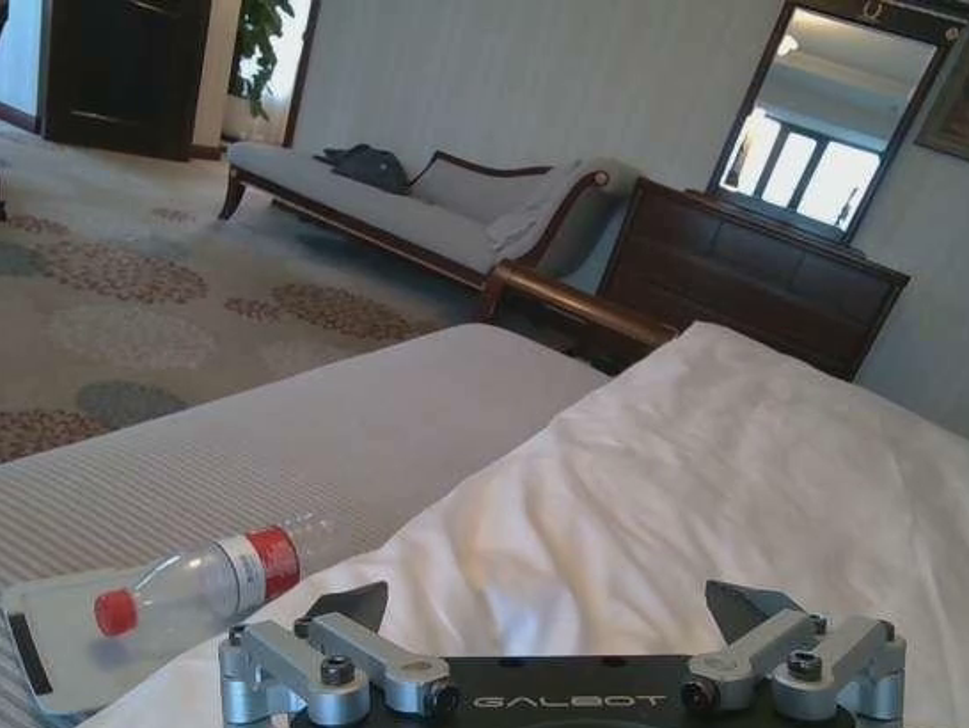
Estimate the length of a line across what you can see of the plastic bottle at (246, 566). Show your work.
True span ≈ 19.9 cm
Edges: (107, 637), (330, 525)
Span in the image = sqrt((330 - 107)^2 + (637 - 525)^2) = 250 px
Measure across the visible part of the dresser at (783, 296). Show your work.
True span ≈ 108.1 cm
Edges: (620, 235), (876, 331)
Span in the image = sqrt((876 - 620)^2 + (331 - 235)^2) = 273 px
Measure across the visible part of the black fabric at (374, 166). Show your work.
True span ≈ 44.7 cm
Edges: (326, 149), (406, 178)
Span in the image = sqrt((406 - 326)^2 + (178 - 149)^2) = 85 px
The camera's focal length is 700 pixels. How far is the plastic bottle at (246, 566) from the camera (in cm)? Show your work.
Distance from the camera = focal length * true span / span in the image = 700 * 19.9 / 250 = 55.7 cm
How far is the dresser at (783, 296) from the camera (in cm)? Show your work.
Distance from the camera = focal length * true span / span in the image = 700 * 108.1 / 273 = 277.2 cm
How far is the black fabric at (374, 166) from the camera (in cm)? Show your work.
Distance from the camera = focal length * true span / span in the image = 700 * 44.7 / 85 = 368.1 cm
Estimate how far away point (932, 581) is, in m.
0.677
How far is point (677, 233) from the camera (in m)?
2.875
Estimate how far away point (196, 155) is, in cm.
422.7
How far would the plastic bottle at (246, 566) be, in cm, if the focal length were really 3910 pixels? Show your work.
Distance from the camera = focal length * true span / span in the image = 3910 * 19.9 / 250 = 311.2 cm
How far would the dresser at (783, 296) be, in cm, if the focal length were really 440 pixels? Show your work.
Distance from the camera = focal length * true span / span in the image = 440 * 108.1 / 273 = 174.2 cm
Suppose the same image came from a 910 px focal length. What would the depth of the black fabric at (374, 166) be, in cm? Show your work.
Distance from the camera = focal length * true span / span in the image = 910 * 44.7 / 85 = 478.6 cm
